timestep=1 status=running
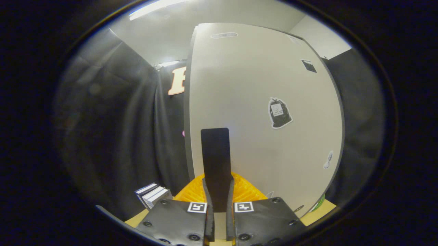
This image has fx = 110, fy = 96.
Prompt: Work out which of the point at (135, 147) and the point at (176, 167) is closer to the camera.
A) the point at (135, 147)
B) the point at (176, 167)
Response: A

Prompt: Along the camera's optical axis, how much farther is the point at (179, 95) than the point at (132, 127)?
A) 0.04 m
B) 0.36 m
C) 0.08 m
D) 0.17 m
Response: D

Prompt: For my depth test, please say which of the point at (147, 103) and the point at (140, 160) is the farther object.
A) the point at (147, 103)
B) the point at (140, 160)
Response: A

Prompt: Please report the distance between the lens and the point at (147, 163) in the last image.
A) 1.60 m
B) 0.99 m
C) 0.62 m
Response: C

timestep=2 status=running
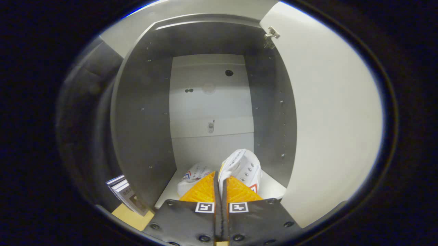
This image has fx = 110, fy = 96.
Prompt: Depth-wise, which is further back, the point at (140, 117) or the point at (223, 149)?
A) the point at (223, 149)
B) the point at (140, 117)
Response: A

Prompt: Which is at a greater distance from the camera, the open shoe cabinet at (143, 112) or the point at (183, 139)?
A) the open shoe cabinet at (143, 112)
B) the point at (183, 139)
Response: B

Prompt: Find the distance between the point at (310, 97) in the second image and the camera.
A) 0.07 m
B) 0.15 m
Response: B

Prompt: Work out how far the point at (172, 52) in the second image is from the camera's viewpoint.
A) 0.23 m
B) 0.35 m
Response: B

